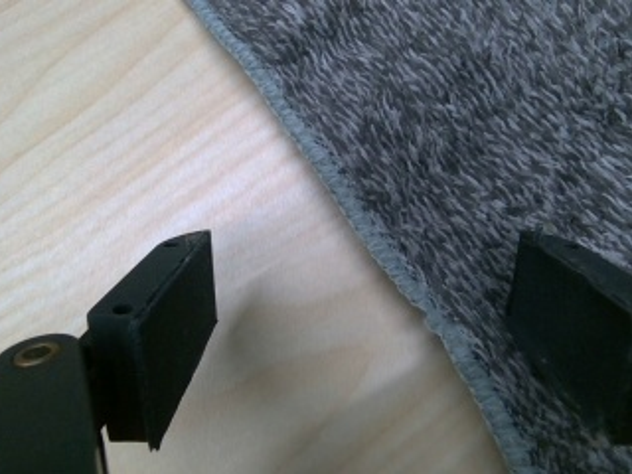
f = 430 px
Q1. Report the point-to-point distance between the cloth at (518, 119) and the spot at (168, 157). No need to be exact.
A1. 4 inches

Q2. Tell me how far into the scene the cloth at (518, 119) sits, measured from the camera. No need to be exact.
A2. 4 inches

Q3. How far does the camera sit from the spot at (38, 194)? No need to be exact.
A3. 5 inches

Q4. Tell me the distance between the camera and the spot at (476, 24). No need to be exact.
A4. 5 inches

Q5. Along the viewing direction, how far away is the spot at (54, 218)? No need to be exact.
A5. 5 inches

